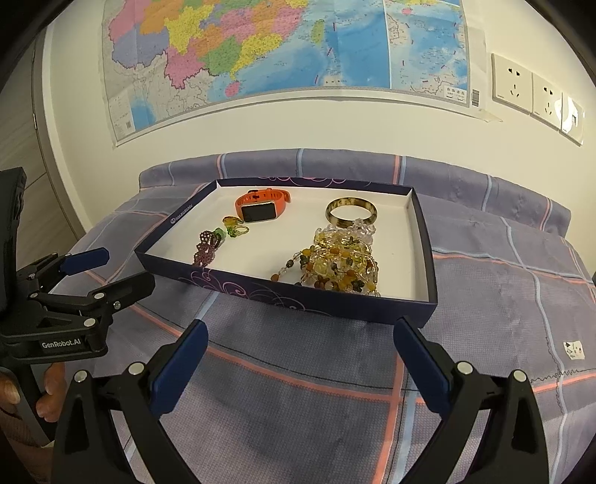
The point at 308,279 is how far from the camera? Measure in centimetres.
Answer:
19.6
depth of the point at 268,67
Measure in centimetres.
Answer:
28.6
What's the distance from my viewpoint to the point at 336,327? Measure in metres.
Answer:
0.163
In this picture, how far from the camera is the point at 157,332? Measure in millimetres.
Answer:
167
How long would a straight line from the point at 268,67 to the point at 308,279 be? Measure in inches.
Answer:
14.1
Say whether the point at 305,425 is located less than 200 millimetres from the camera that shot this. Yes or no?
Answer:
yes
